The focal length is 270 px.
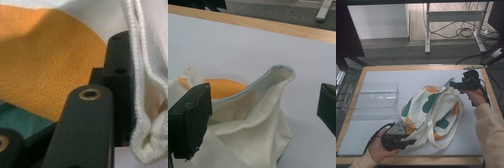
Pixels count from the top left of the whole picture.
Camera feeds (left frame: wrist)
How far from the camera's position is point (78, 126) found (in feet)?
0.220

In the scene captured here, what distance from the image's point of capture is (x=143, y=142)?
0.089 meters

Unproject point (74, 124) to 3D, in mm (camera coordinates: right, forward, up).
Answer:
(-2, 68, -10)

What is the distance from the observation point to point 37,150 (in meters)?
0.076

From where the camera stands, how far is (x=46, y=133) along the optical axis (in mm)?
80

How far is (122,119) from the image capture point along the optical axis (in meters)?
0.087

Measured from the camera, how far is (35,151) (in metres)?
0.076

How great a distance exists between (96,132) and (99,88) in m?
0.019

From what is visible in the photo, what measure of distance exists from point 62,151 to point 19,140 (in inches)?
0.49

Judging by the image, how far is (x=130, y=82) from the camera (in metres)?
0.083

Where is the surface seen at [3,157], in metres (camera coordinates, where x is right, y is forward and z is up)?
(-0.017, 0.063, -0.015)

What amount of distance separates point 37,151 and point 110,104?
2.3 centimetres

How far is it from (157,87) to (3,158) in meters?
0.053

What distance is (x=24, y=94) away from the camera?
121mm
